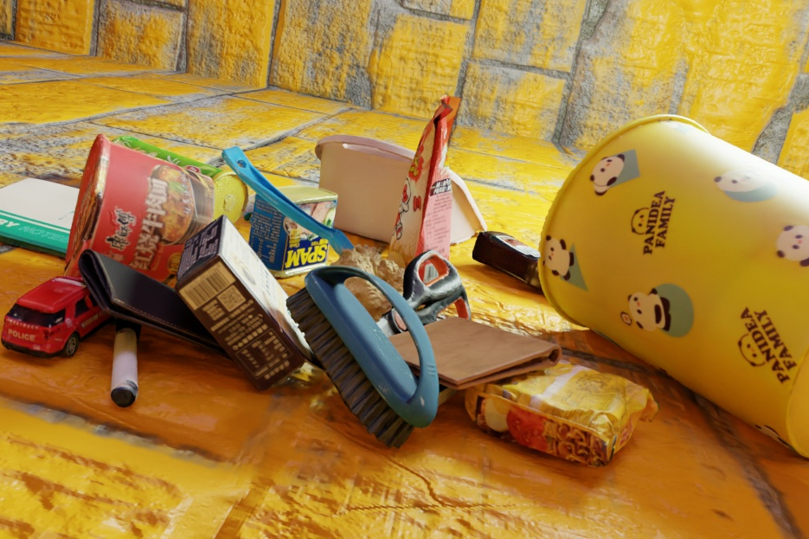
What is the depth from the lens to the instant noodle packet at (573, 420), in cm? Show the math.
Edges: (466, 390), (631, 437)
Physical span across the view: about 12.5 cm
Apparent span = sqrt((631 - 466)^2 + (437 - 390)^2) = 172 px
Focal length: about 790 px
Depth = focal length * physical span / apparent span = 790 * 12.5 / 172 = 57.4 cm
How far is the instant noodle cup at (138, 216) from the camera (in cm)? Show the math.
Edges: (75, 207), (214, 207)
Physical span across the view: about 12.6 cm
Apparent span = 214 - 75 = 139 px
Depth = focal length * physical span / apparent span = 790 * 12.6 / 139 = 71.6 cm
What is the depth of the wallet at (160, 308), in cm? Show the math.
Edges: (84, 282), (223, 350)
Physical span across the view: about 11.9 cm
Apparent span = sqrt((223 - 84)^2 + (350 - 282)^2) = 155 px
Depth = focal length * physical span / apparent span = 790 * 11.9 / 155 = 60.7 cm
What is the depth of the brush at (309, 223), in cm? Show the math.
Edges: (221, 155), (402, 270)
Physical span across the view: about 20.5 cm
Apparent span = sqrt((402 - 221)^2 + (270 - 155)^2) = 214 px
Depth = focal length * physical span / apparent span = 790 * 20.5 / 214 = 75.7 cm
